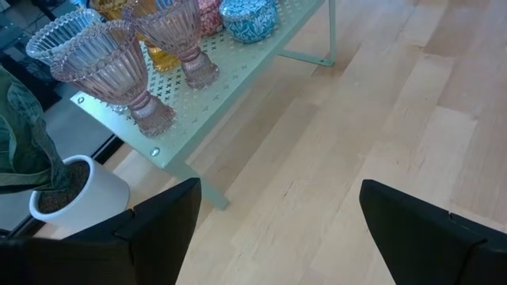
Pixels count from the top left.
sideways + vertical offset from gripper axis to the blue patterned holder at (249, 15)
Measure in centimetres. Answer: 1.8 left, 9.2 up
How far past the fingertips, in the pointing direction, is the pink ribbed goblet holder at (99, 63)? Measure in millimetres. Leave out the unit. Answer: 96
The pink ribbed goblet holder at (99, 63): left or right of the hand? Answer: left
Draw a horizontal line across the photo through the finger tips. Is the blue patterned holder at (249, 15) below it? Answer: no
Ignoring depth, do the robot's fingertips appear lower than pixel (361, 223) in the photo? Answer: no
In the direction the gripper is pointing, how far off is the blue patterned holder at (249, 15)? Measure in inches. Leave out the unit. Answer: 7.9
